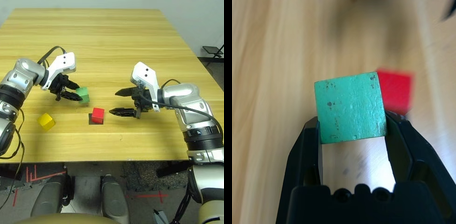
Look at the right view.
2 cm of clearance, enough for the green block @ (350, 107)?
no
